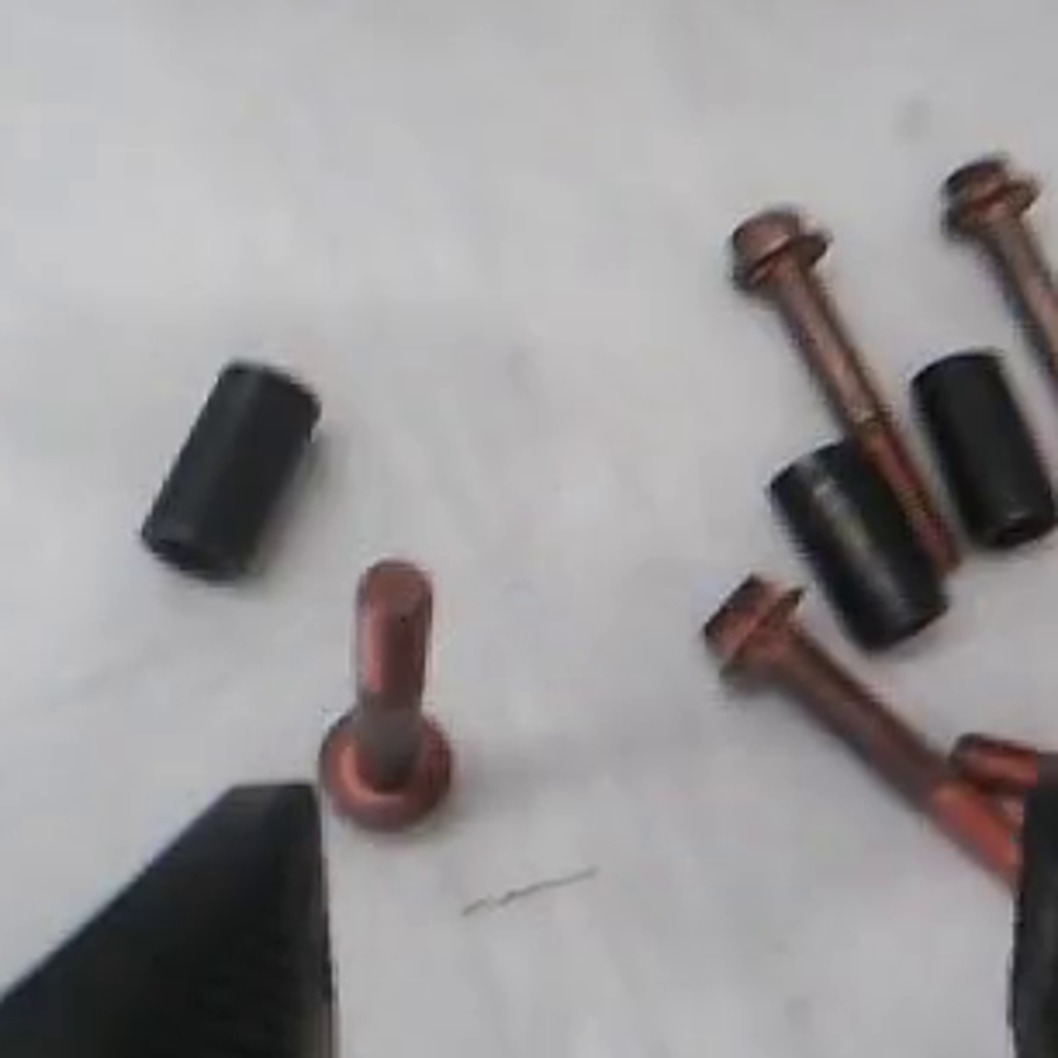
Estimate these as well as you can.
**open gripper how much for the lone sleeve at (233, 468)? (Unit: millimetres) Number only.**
18

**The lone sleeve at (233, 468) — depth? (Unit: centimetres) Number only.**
26.8

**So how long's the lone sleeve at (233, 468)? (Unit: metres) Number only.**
0.036

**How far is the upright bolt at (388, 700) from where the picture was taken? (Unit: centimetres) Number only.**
22.9

